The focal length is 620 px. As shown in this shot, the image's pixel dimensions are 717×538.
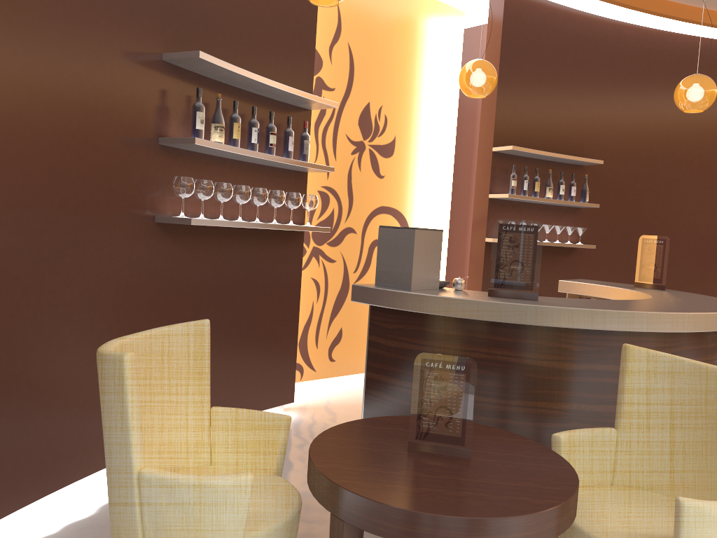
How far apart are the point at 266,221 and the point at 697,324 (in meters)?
2.65

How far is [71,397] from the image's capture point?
2940 millimetres

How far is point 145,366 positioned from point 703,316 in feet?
8.89

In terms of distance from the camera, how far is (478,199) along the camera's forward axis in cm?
609

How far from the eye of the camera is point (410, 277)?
3363mm

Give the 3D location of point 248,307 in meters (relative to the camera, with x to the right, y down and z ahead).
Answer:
(-0.74, 0.25, 4.14)

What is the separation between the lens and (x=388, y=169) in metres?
6.11

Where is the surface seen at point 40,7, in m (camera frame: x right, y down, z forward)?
(-1.32, -1.09, 2.59)

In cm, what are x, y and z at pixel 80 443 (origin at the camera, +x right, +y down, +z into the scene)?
(-135, 85, 302)

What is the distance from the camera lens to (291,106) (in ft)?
14.1

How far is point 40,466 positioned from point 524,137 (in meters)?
5.07

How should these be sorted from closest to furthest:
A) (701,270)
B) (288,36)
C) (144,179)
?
(144,179), (288,36), (701,270)

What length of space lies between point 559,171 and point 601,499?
4672 mm

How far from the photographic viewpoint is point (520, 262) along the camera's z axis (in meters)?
3.27

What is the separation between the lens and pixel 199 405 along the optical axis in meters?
2.39

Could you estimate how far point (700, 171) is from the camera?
23.1 feet

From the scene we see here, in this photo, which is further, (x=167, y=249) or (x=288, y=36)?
(x=288, y=36)

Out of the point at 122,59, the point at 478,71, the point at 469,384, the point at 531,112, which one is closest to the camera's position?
the point at 469,384

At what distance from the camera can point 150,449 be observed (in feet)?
7.37

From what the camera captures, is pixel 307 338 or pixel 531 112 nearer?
pixel 307 338

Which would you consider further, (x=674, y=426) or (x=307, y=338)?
(x=307, y=338)

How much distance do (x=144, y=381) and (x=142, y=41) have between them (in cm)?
187

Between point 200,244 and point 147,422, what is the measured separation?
1654 mm
